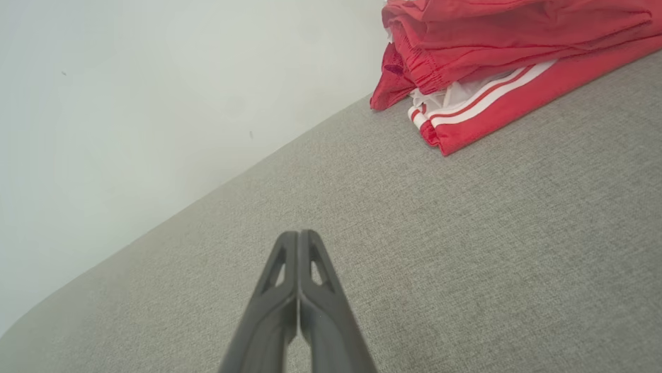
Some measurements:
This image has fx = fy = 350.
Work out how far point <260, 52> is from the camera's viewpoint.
~22.9 inches
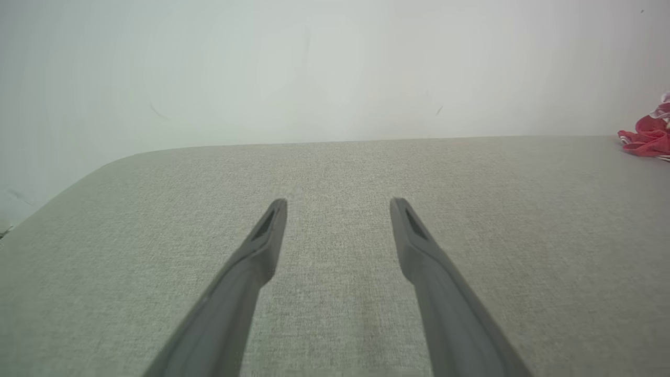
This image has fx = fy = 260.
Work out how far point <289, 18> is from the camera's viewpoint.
~17.2 inches
